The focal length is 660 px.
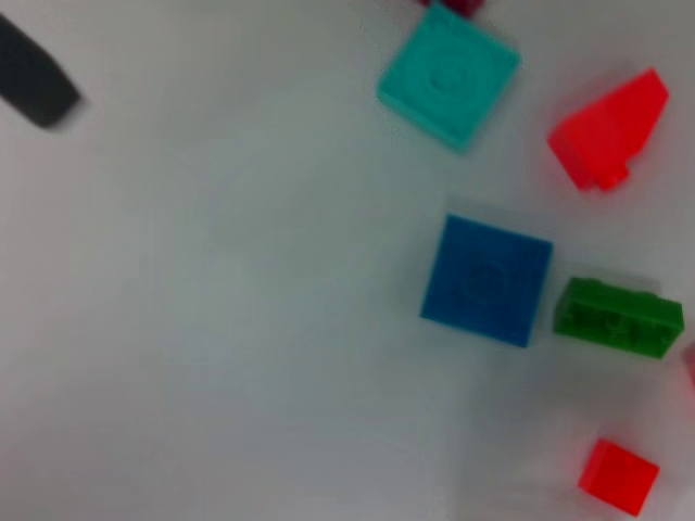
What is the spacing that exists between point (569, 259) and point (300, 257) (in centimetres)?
8.2

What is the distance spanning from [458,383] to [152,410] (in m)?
0.093

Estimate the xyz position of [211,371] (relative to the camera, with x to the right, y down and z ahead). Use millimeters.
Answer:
(-44, 33, 201)

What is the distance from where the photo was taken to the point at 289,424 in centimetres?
19.8

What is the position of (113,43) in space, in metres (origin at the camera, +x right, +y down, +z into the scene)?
(-0.078, -0.071, 0.214)

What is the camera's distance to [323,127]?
20.8 centimetres

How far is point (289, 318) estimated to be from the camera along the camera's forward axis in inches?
7.95

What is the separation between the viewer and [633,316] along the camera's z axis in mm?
184

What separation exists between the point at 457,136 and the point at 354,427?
0.303ft

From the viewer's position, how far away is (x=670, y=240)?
0.655 ft

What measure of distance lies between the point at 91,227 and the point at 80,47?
0.059 meters

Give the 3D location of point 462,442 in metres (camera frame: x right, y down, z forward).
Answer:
(0.032, 0.053, 0.196)

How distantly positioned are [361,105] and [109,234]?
3.50 inches

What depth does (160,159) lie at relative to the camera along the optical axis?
0.209m

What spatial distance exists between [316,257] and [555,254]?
0.073m

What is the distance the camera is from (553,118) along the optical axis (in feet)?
0.673

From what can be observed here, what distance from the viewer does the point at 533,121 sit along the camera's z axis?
205 millimetres

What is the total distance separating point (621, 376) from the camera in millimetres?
196
